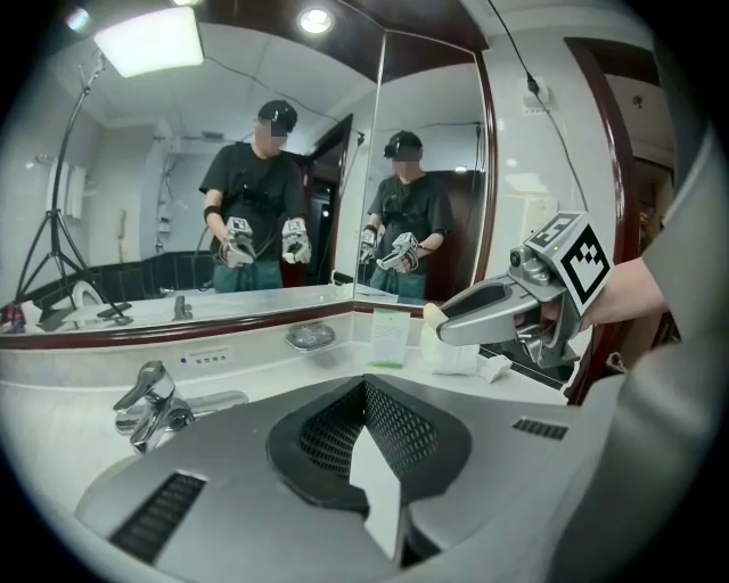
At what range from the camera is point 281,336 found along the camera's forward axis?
0.368 metres

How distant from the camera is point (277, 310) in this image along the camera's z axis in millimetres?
360

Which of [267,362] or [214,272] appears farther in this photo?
[214,272]

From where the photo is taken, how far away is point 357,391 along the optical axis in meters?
0.095

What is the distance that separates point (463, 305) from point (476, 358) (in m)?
0.291

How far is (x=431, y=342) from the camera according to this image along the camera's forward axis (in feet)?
1.367

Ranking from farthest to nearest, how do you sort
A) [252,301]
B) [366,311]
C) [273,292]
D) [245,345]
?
[273,292] → [252,301] → [366,311] → [245,345]

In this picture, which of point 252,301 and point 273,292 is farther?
point 273,292

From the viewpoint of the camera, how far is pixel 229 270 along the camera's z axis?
76.5cm

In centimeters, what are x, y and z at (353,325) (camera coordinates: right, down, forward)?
(-2.4, 10.5, 49.6)

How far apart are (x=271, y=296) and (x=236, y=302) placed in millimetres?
174

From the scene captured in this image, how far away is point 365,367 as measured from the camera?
0.411 metres

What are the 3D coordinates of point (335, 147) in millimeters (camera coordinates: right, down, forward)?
(-218, -1170, 1166)

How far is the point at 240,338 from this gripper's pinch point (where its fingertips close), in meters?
0.333

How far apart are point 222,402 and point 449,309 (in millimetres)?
417

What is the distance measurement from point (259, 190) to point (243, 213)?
0.141 meters

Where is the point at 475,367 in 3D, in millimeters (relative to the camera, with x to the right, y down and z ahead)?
(295, 203, 376)

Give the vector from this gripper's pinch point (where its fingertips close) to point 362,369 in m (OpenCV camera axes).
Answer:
(-0.006, 0.146, 0.291)

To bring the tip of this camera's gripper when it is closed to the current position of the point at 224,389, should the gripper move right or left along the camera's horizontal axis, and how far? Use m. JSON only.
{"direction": "left", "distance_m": 0.284}

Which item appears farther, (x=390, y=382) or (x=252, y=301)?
(x=252, y=301)

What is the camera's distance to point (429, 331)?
0.439 metres

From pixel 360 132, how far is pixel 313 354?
3.492ft

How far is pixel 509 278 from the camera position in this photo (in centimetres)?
17.1

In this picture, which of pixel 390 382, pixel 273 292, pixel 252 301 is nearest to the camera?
pixel 390 382

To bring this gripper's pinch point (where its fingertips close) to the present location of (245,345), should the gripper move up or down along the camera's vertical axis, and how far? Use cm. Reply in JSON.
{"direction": "down", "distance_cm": 6.8}

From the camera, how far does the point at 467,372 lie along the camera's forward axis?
377 mm

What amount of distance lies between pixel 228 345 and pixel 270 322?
10.3 centimetres
